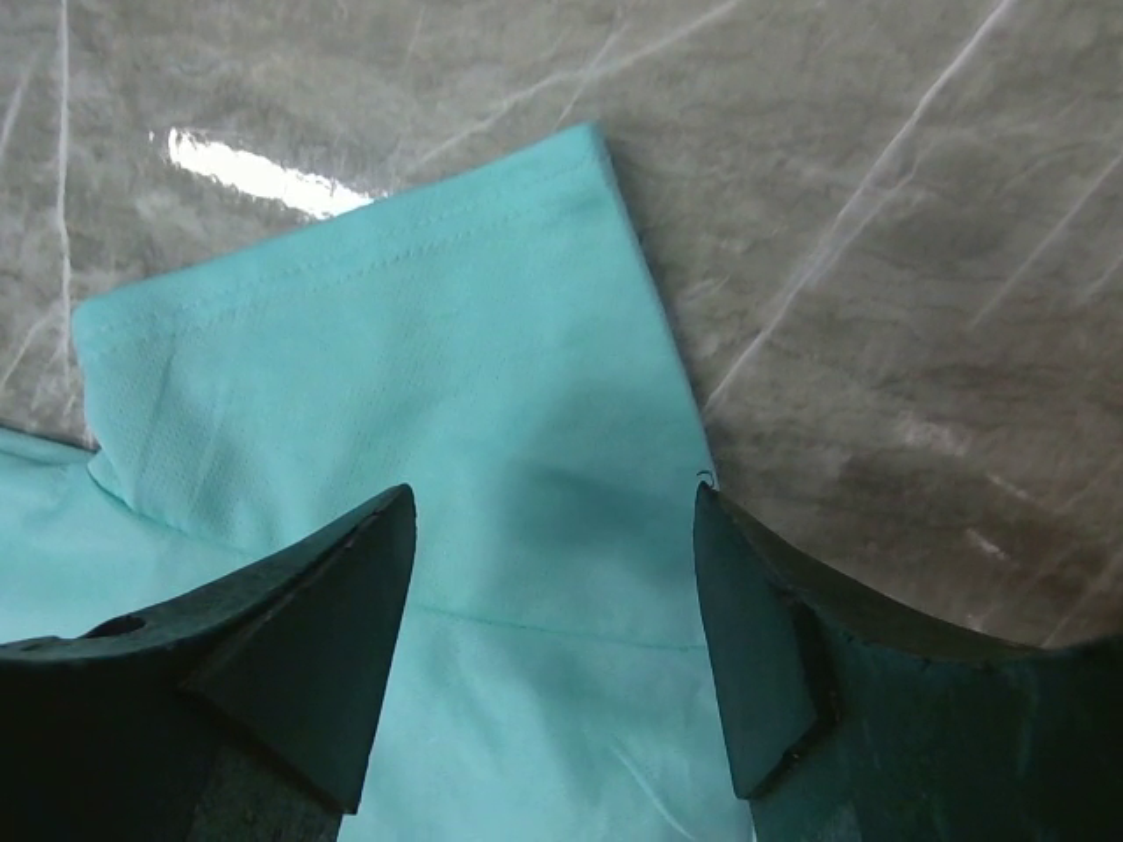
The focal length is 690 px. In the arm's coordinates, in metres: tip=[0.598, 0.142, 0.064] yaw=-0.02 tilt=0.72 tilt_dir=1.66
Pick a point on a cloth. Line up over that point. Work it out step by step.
Cloth: at (458, 341)
Spot straight below the gripper: (568, 466)
Offset right in the image ≈ -0.030 m
Offset up in the image ≈ 0.032 m
Image right, in the arm's axes = (cos(yaw), sin(yaw)) = (cos(-0.02), sin(-0.02)) = (1.000, -0.020)
Image up, in the arm's axes = (-sin(yaw), cos(yaw)) = (0.020, 1.000)
Move = offset right × image right + offset up × image up = -0.030 × (1.000, -0.020) + 0.032 × (0.020, 1.000) = (-0.029, 0.033) m
Target = tip + move = (0.598, 0.142) + (-0.029, 0.033) = (0.569, 0.175) m
Distance to move = √((-0.029)² + 0.033²) = 0.044 m
Already lined up (within 0.02 m)? 0.044 ≥ 0.02, so no
